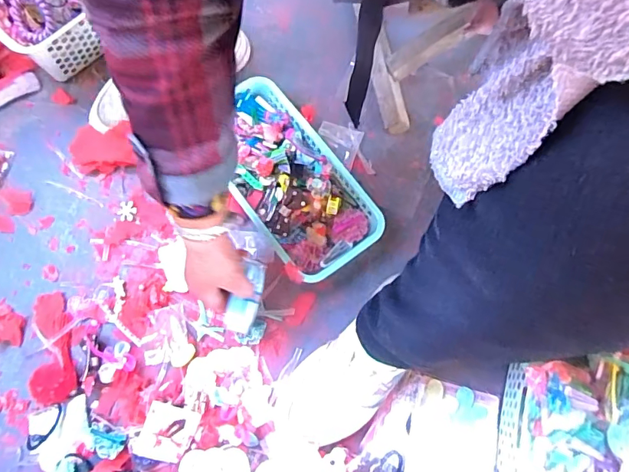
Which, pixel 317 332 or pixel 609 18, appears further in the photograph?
pixel 317 332

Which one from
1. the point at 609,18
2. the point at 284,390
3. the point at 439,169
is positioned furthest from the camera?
the point at 284,390

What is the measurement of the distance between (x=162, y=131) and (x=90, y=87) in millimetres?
361

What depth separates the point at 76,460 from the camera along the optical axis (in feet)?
1.589

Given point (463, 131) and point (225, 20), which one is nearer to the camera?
point (463, 131)

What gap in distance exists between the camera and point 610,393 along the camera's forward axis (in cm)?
44.1

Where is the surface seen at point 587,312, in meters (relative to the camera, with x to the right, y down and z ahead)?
(0.108, 0.030, 0.195)

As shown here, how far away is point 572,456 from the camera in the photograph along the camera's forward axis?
42.4 cm

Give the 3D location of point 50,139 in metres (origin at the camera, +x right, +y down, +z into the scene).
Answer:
(-0.367, -0.133, 0.620)

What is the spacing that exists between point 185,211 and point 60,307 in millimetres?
266

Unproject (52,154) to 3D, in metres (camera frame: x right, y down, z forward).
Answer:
(-0.362, -0.113, 0.617)

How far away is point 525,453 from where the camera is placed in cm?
45.0

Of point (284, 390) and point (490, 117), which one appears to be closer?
point (490, 117)

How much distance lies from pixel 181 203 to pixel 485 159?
10.70 inches

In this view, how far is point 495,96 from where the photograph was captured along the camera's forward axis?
188mm

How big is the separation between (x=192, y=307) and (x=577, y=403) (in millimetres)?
410

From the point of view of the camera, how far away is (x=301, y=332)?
56.6 cm

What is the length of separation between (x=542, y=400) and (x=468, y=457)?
13.3 cm

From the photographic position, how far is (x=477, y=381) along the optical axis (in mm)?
562

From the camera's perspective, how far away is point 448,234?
0.254m

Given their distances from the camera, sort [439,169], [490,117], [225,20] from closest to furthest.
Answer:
[490,117], [439,169], [225,20]

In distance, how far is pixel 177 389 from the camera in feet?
1.754

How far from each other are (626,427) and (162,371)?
1.517 feet
